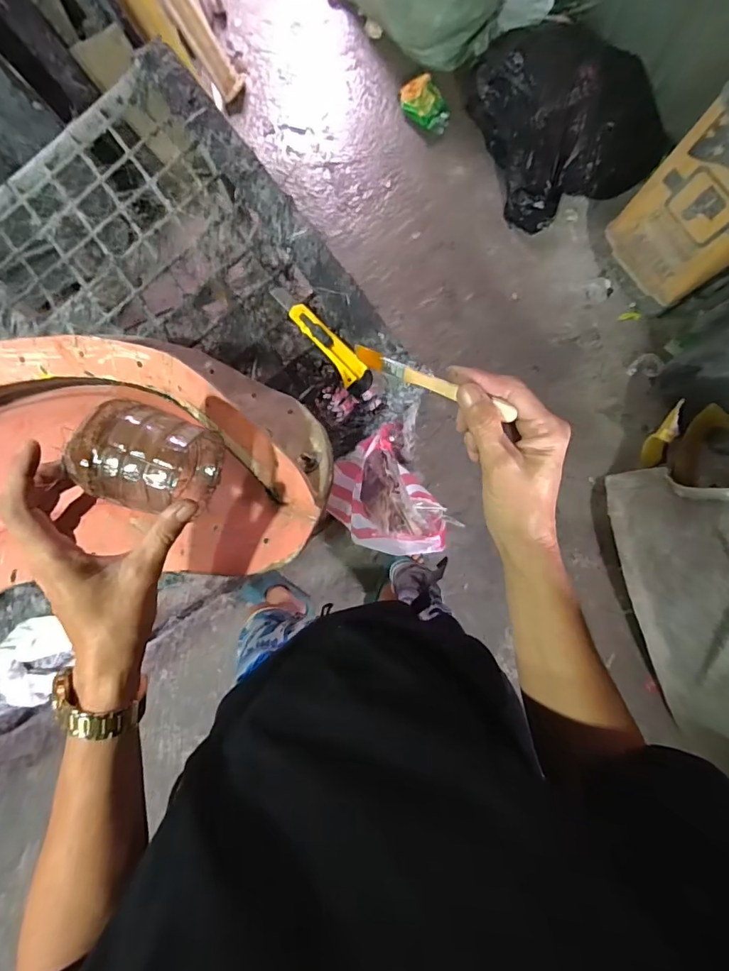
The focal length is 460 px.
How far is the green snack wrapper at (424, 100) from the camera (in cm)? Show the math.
Edges: (409, 80), (439, 135)
Physical size parallel to the image plane ≈ 19.9 cm
Size in the image = √((439 − 409)² + (135 − 80)²) = 63 px
Depth = focal length × physical size ÷ size in the image = 460 × 19.9 ÷ 63 = 145.3 cm
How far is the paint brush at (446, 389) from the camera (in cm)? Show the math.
Edges: (355, 352), (517, 416)
Physical size parallel to the image plane ≈ 12.5 cm
Size in the image = √((517 − 355)² + (416 − 352)²) = 174 px
Depth = focal length × physical size ÷ size in the image = 460 × 12.5 ÷ 174 = 33.0 cm
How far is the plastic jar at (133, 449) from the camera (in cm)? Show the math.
Edges: (71, 435), (219, 482)
Physical size parallel to the image plane ≈ 11.6 cm
Size in the image = √((219 − 71)² + (482 − 435)²) = 155 px
Depth = focal length × physical size ÷ size in the image = 460 × 11.6 ÷ 155 = 34.4 cm
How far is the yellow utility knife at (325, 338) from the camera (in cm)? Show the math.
Edges: (281, 287), (365, 392)
Physical size parallel to the image plane ≈ 17.8 cm
Size in the image = √((365 − 281)² + (392 − 287)²) = 134 px
Depth = focal length × physical size ÷ size in the image = 460 × 17.8 ÷ 134 = 61.1 cm
